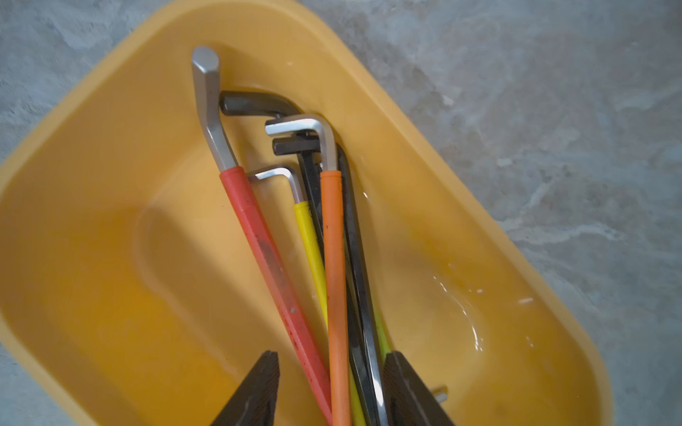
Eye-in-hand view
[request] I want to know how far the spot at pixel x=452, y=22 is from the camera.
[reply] Looks like 16.5 cm.
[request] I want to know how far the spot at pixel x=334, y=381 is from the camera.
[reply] Looks like 13.6 cm.
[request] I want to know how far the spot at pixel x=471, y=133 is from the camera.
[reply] Looks like 16.6 cm.
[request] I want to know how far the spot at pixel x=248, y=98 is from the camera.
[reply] Looks like 13.4 cm.
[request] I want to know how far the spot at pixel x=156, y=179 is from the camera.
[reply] Looks like 14.9 cm.
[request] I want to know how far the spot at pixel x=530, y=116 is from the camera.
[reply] Looks like 16.7 cm.
